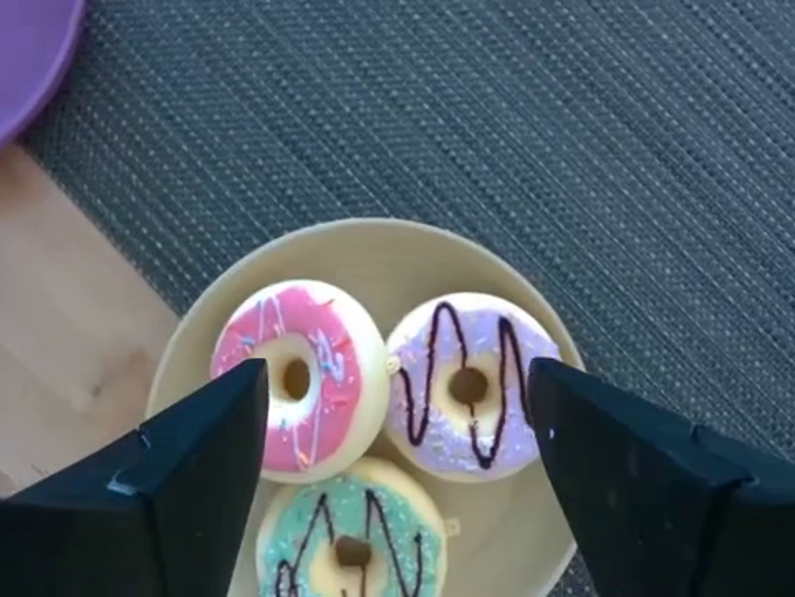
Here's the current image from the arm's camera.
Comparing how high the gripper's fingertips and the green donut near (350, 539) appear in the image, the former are higher.
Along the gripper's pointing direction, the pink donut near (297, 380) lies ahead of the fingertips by 4.2 inches.
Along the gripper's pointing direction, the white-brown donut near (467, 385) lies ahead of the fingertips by 4.4 inches.
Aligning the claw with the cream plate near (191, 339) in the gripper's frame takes 3.4 inches left and 1.8 inches down.
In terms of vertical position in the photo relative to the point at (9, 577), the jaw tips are further up.
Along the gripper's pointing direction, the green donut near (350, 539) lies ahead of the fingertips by 3.2 inches.
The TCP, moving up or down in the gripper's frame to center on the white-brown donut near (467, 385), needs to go 2.5 inches down.
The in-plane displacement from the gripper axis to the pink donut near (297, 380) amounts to 1.5 inches left and 2.3 inches down.
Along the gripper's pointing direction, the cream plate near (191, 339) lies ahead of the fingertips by 4.9 inches.
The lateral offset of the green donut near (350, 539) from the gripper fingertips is 0.6 inches left.
